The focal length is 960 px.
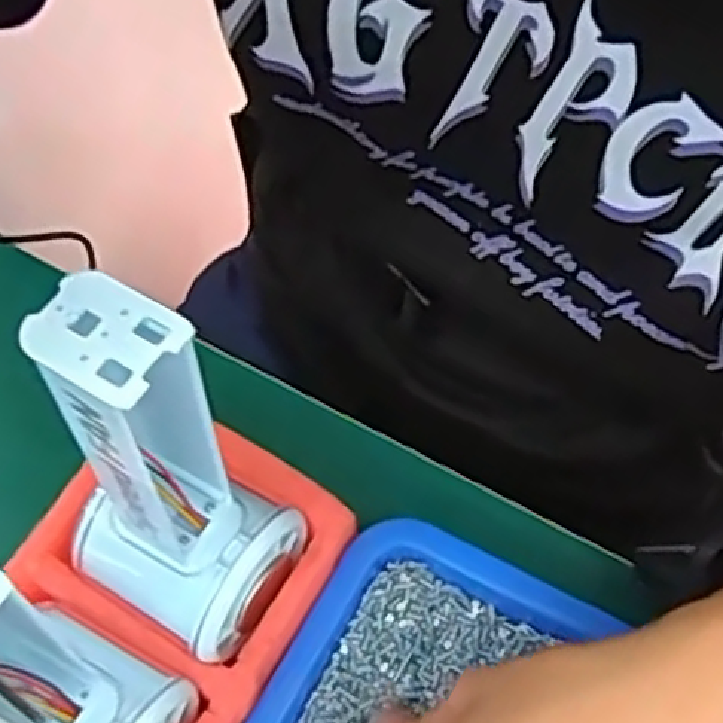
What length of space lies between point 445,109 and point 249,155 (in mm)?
256

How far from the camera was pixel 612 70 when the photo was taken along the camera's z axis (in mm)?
297

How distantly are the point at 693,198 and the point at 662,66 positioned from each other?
0.04m

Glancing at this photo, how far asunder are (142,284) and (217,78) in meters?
0.18

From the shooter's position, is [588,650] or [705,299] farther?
[705,299]

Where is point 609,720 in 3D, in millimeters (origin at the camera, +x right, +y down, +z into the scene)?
(61, 89, 225)

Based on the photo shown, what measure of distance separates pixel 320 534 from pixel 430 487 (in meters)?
0.06

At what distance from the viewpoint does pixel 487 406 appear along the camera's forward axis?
0.43 metres

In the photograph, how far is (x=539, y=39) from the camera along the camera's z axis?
29.6cm

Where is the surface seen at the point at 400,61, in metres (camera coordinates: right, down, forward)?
(0.012, -0.091, 0.320)

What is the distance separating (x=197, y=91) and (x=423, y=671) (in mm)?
617

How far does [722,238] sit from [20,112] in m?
0.53

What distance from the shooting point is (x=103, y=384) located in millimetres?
203

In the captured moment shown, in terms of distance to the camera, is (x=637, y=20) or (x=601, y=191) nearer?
(x=637, y=20)

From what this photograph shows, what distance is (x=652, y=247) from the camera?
33.6 cm

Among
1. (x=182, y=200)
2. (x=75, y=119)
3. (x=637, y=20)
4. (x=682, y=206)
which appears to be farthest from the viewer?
(x=182, y=200)

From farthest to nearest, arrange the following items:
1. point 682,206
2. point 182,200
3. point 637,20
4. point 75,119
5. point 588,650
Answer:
1. point 182,200
2. point 75,119
3. point 682,206
4. point 637,20
5. point 588,650

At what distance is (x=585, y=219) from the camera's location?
1.122ft

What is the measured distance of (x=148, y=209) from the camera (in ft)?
2.67

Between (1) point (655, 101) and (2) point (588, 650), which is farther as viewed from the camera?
(1) point (655, 101)

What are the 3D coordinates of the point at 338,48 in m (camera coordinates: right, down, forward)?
(-0.008, -0.097, 0.326)

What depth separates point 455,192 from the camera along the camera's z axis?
0.36 metres

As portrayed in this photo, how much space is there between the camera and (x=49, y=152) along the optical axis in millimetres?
728
